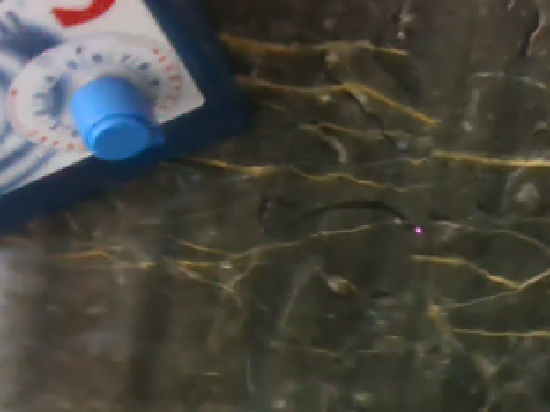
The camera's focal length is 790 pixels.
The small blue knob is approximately two centimetres in width.
